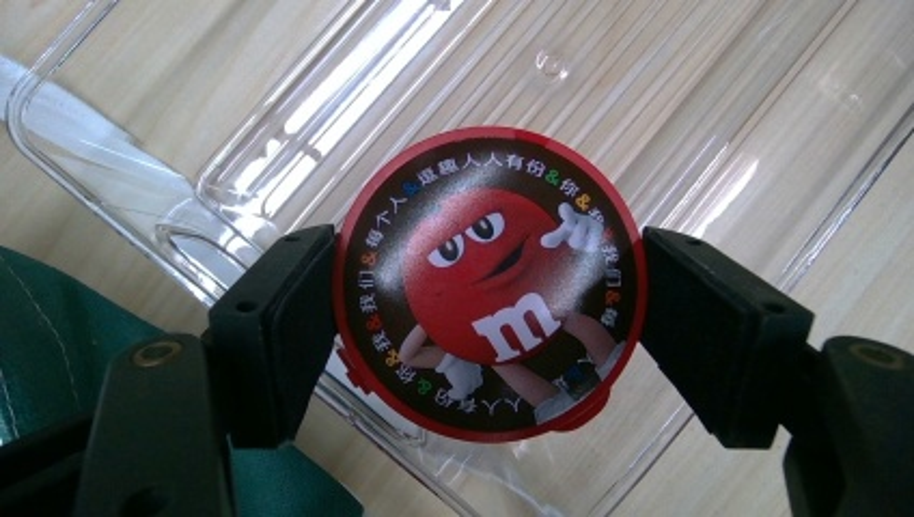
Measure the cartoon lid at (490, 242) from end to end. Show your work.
Physical span ≈ 5.6 cm
Endpoints: (490, 128), (490, 440)
Span in pixels = 440 - 128 = 312 px
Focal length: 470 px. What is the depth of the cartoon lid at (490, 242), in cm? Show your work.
Depth = focal length * physical span / span in pixels = 470 * 5.6 / 312 = 8.4 cm
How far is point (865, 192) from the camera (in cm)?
18.9
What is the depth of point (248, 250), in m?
0.178
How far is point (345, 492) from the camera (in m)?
0.153
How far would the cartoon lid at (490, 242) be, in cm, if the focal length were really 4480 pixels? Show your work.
Depth = focal length * physical span / span in pixels = 4480 * 5.6 / 312 = 80.4 cm
